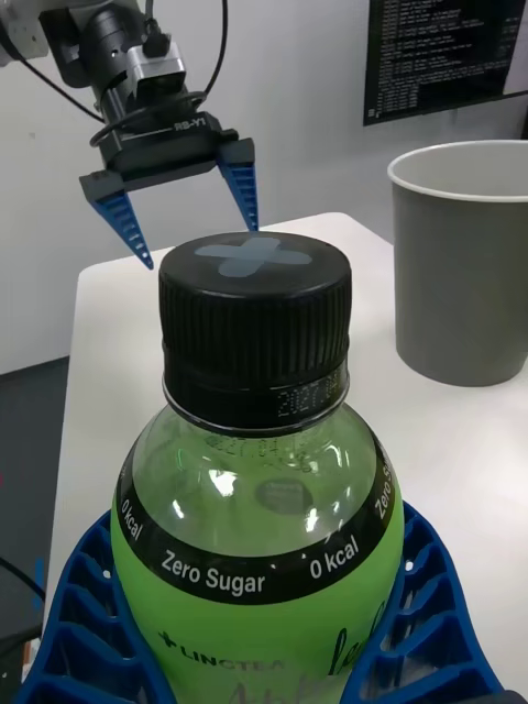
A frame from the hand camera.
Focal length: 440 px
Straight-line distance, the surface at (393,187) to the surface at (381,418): 0.8 ft.
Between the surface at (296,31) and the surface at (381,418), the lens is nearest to the surface at (381,418).
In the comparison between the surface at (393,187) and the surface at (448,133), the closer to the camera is the surface at (393,187).
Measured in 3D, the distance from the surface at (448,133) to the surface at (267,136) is 2.8 ft.
